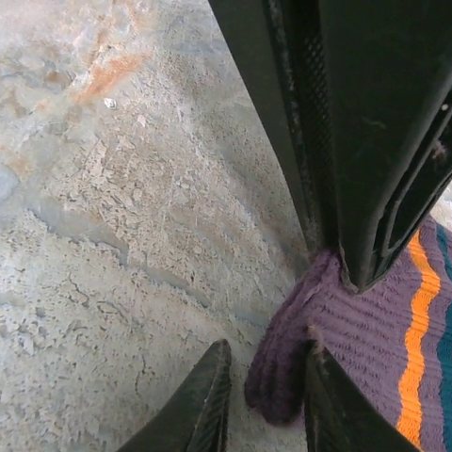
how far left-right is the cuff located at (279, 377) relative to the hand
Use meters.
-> 0.003 m to the right
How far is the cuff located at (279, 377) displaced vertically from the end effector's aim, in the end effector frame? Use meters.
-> 0.003 m down
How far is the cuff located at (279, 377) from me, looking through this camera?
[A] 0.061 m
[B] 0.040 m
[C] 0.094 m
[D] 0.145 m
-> C
